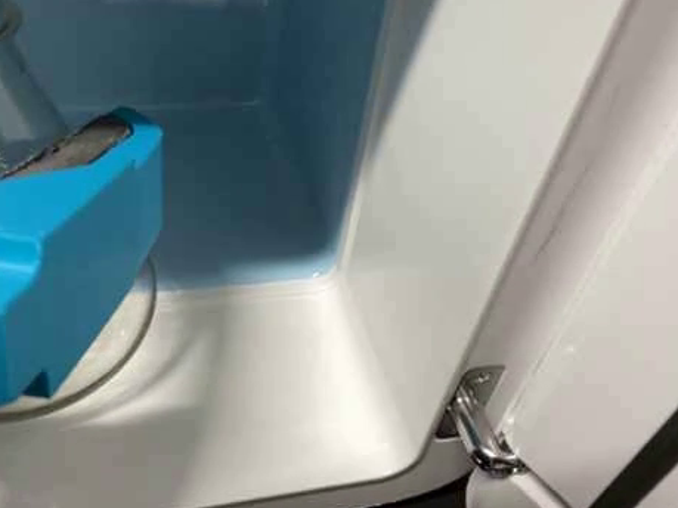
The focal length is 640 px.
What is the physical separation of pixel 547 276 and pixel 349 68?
11.2cm

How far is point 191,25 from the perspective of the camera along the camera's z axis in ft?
0.970

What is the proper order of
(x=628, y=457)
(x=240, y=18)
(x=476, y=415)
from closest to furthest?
(x=628, y=457)
(x=476, y=415)
(x=240, y=18)

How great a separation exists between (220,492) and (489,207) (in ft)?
0.368

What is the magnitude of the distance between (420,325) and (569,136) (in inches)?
3.15

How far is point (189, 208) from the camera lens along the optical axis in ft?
0.866

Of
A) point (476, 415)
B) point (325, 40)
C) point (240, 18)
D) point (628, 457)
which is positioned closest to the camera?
point (628, 457)

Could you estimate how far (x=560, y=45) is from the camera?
0.120 meters

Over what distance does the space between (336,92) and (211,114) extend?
0.100m

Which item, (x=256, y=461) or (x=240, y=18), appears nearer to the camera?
(x=256, y=461)

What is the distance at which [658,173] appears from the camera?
0.119 metres

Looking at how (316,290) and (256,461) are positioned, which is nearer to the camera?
(256,461)

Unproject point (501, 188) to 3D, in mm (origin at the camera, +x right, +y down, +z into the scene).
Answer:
(35, -14, 142)

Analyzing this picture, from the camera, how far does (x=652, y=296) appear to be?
128mm

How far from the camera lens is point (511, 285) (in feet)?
0.493

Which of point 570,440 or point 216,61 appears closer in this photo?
point 570,440

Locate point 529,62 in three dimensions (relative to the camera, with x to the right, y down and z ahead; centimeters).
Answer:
(3.7, -3.8, 12.9)

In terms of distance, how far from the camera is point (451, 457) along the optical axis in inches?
7.87

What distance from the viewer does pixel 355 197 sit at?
0.752ft

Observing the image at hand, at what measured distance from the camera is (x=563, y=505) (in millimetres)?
166

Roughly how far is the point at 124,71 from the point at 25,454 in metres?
0.186

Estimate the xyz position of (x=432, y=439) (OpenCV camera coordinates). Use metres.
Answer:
(0.027, 0.054, 0.194)

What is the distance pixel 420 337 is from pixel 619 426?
5.8cm
